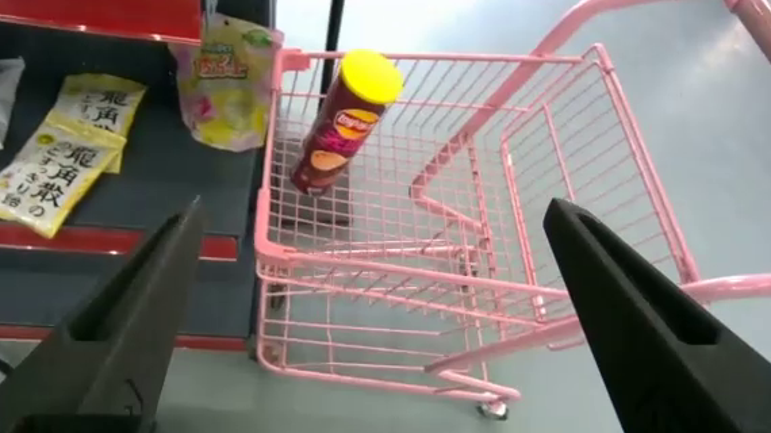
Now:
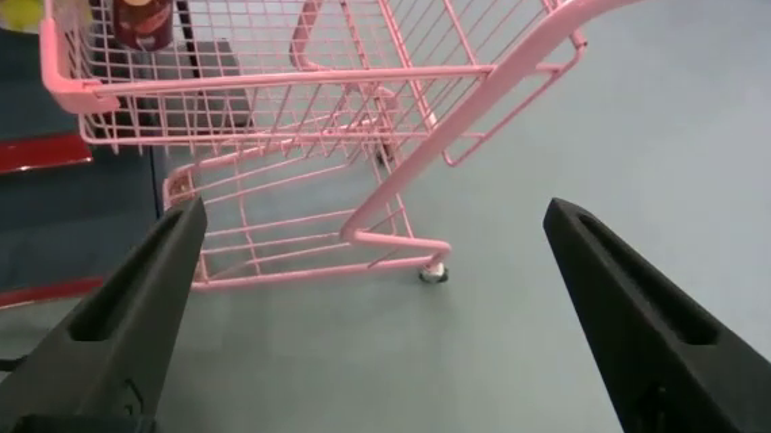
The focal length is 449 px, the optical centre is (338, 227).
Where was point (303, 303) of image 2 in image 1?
[363, 408]
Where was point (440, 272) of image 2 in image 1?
[501, 412]
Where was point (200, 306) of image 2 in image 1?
[271, 385]
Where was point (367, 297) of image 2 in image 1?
[424, 416]
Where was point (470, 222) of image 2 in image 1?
[539, 364]
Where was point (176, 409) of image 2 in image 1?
out of view
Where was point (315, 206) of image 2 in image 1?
[393, 314]
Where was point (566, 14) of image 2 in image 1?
[703, 292]
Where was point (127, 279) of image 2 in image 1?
on the gripper
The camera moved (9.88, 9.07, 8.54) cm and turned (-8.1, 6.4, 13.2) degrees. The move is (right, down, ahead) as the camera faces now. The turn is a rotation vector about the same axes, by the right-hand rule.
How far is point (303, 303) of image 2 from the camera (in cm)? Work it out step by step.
Same point in image 1: (363, 408)
Lens distortion: small
With the camera's turn undone = (363, 408) rotated by (8.1, -6.4, -13.2) degrees = (345, 333)
Disparity in x = 345 − 303 = 42 px
Pixels from centre = 345 − 338 = 7 px
Depth = (focal length × move right − pixels from centre × move ahead) ÷ disparity = (449 × 9.88 − 7 × 8.54) ÷ 42 = (4436.12 − 59.78) ÷ 42 = 4376.34 ÷ 42 = 104.2 cm
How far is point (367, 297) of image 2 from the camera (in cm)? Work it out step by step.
Same point in image 1: (424, 416)
Lens distortion: small
With the camera's turn undone = (424, 416) rotated by (8.1, -6.4, -13.2) degrees = (402, 326)
Disparity in x = 402 − 367 = 35 px
Pixels from centre = 402 − 338 = 64 px
Depth = (focal length × move right − pixels from centre × move ahead) ÷ disparity = (449 × 9.88 − 64 × 8.54) ÷ 35 = (4436.12 − 546.56) ÷ 35 = 3889.56 ÷ 35 = 111.1 cm
